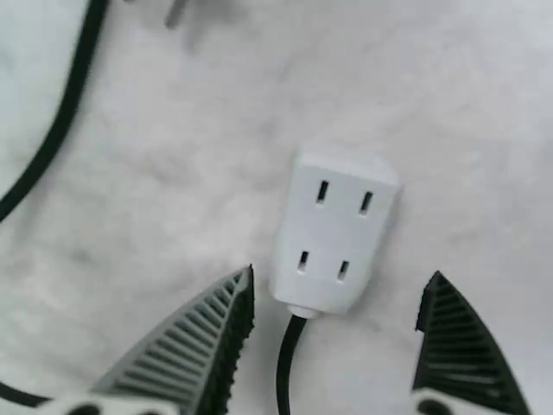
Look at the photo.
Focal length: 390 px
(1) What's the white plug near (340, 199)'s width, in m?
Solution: 0.031 m
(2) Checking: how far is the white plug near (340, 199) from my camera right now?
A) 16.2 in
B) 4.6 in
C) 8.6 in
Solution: B) 4.6 in
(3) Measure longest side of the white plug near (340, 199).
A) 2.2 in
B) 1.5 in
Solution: A) 2.2 in
